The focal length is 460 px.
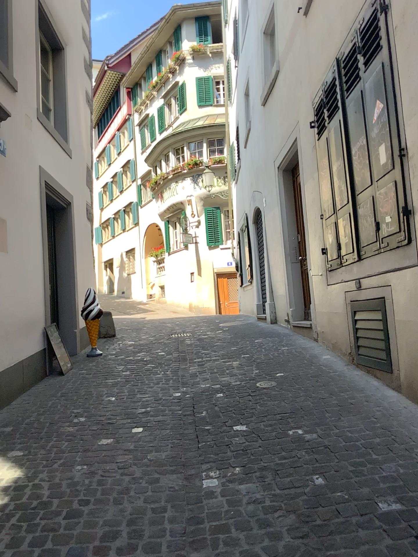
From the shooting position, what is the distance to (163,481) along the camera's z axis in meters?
2.63

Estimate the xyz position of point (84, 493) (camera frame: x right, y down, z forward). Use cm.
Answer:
(-68, 118, 252)

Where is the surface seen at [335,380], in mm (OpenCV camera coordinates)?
(1143, 947, 4227)

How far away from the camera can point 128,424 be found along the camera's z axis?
11.7 ft

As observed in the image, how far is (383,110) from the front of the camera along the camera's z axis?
3.57 meters

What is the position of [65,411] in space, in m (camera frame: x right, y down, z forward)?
(-1.22, 1.14, 3.93)

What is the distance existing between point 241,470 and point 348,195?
2.90 meters

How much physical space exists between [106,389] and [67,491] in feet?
6.54

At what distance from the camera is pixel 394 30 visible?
10.7 feet

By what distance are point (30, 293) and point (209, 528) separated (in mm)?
3532

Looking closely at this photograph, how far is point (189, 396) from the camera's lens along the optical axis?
13.8 feet

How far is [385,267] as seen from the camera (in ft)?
12.3

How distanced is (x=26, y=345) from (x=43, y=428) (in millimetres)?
1467

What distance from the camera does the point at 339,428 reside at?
3148 mm

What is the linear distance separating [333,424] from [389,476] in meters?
0.79

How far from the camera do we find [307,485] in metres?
2.45

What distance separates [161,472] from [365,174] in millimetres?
2949

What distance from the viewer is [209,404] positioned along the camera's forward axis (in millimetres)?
3930
